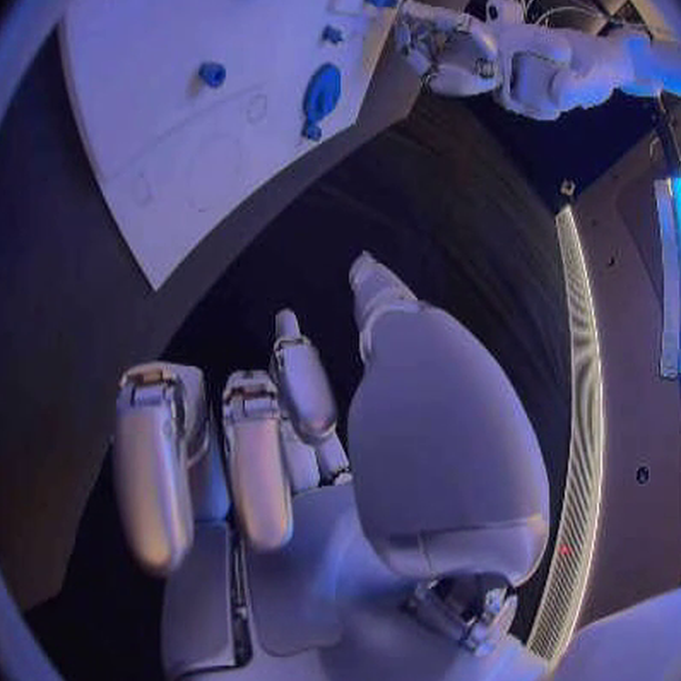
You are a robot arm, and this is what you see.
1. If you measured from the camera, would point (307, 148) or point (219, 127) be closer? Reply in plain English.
The nearer one is point (219, 127).
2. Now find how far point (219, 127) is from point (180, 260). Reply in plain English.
Approximately 4.2 inches.
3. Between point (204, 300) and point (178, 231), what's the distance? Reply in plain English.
Looks like 4.7 inches.
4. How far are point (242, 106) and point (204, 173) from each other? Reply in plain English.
2.2 inches
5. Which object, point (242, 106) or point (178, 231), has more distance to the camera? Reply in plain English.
Point (178, 231), I'd say.
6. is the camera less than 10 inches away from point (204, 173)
yes
